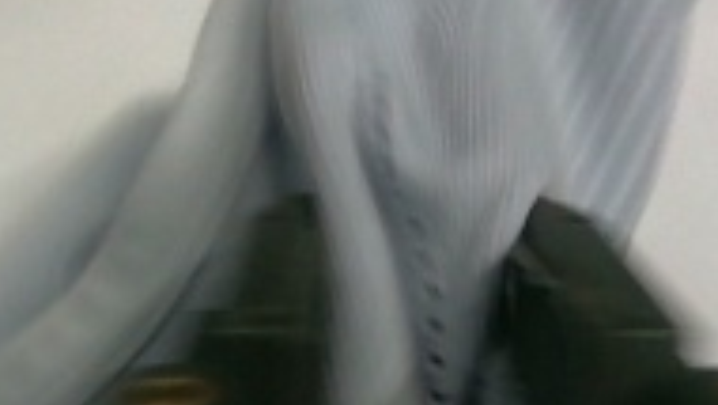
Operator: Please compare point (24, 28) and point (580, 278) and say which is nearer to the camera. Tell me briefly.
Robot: Point (580, 278) is in front.
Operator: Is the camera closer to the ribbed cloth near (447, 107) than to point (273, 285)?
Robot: no
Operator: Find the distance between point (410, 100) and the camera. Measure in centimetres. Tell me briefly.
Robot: 11.1 centimeters or so.
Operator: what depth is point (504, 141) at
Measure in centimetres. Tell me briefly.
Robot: Around 11.2 centimeters.
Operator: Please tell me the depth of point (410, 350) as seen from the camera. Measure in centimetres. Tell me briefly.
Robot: Approximately 10.0 centimeters.
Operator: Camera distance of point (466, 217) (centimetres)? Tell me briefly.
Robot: Depth: 10.3 centimeters.
